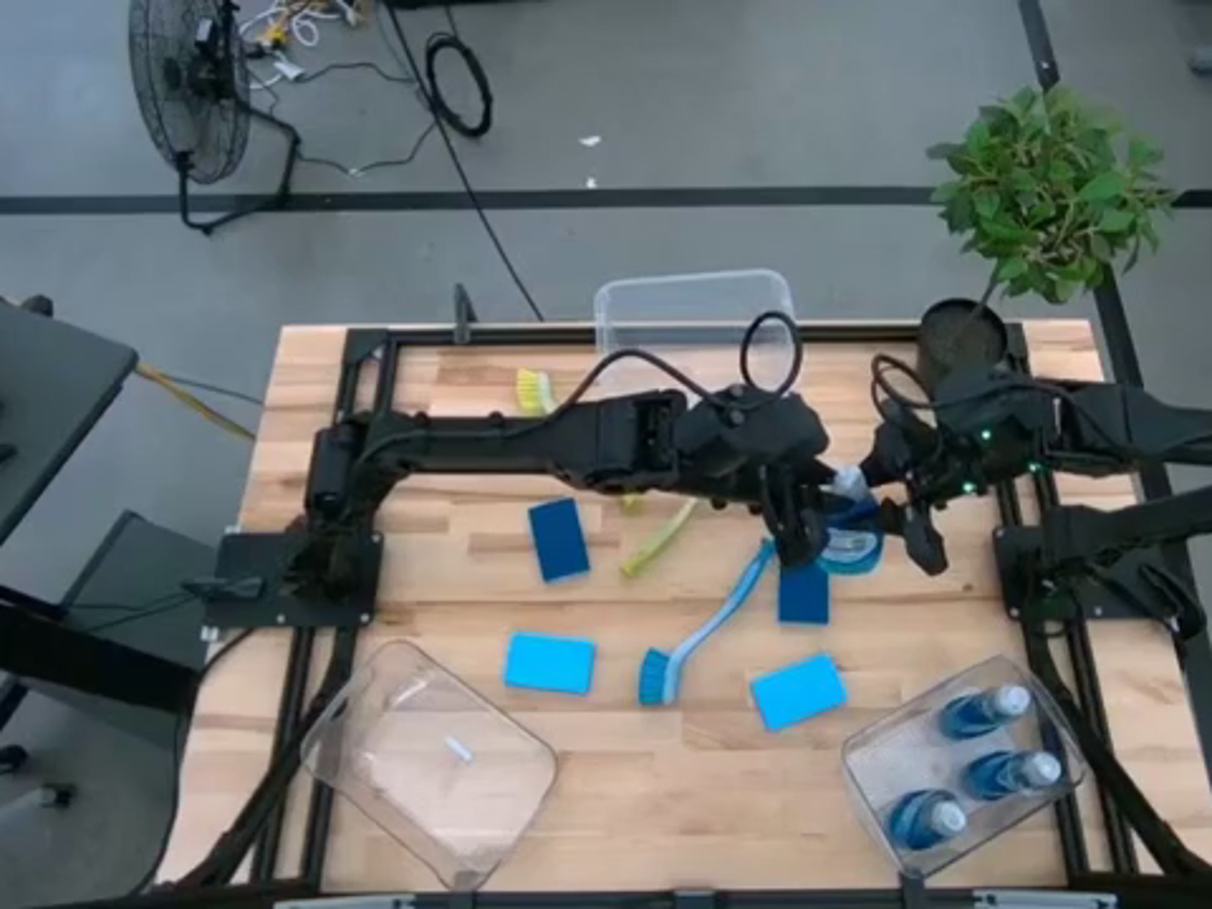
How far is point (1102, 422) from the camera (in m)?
0.66
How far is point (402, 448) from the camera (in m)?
0.65
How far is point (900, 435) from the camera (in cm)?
71.1
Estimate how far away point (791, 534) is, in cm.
69.2
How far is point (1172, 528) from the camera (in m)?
0.82
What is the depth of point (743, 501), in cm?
72.3
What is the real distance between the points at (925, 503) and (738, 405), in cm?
24.3
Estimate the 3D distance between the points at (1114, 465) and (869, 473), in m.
0.23
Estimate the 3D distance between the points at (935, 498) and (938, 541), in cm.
4.6
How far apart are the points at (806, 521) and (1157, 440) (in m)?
0.29
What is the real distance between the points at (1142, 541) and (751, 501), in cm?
45.7
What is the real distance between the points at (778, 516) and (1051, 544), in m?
0.40
